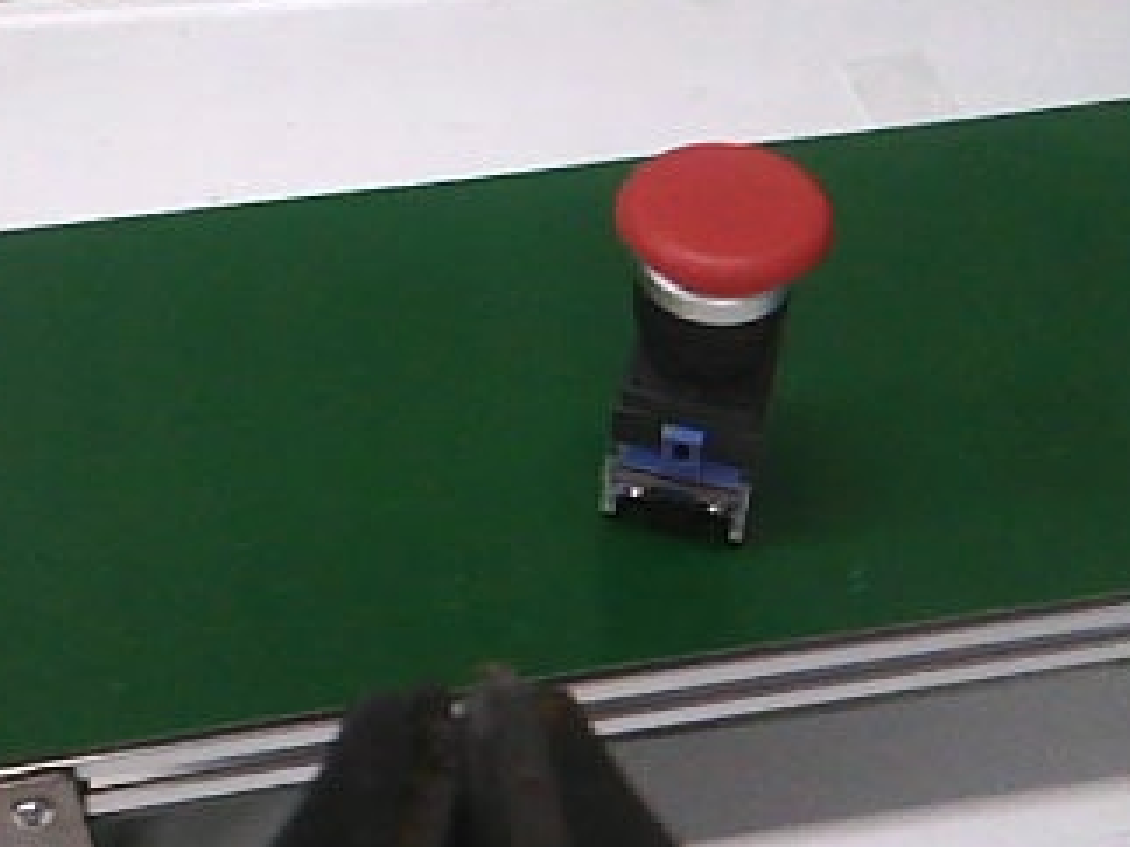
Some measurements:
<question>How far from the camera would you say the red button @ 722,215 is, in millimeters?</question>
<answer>The red button @ 722,215 sits about 297 mm away.</answer>
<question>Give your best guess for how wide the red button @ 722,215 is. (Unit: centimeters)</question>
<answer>3.7 cm or so.</answer>
